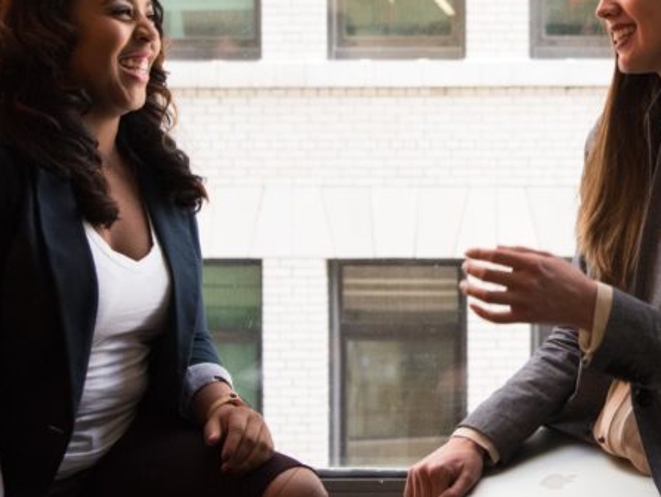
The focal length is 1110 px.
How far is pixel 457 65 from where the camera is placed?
88.8 inches

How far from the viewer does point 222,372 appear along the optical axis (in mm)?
1912

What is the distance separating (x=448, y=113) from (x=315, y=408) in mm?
671

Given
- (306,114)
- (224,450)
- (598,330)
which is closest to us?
(598,330)

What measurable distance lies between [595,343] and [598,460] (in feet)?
1.10

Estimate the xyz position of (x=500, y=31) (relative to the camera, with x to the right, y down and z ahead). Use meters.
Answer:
(0.35, -0.44, 2.23)

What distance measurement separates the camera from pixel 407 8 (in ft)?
7.45

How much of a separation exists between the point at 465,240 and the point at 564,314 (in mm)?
845

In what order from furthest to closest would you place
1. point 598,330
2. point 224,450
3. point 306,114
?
point 306,114
point 224,450
point 598,330

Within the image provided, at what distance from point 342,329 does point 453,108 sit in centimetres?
51

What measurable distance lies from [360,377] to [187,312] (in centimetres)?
64

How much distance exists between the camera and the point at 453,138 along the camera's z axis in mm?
2285

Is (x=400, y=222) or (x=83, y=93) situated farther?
(x=400, y=222)

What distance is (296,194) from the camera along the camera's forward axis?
2348mm

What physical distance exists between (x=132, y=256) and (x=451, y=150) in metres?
0.79

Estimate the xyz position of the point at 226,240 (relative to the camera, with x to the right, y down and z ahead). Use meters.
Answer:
(-0.21, -0.02, 2.35)

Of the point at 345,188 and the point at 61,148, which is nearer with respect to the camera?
the point at 61,148

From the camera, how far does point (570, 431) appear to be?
6.01 feet

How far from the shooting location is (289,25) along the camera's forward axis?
227cm

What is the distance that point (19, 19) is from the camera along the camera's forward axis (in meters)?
1.67

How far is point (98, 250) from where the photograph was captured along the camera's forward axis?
66.8 inches

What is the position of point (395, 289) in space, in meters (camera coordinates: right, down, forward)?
(0.14, 0.08, 2.32)
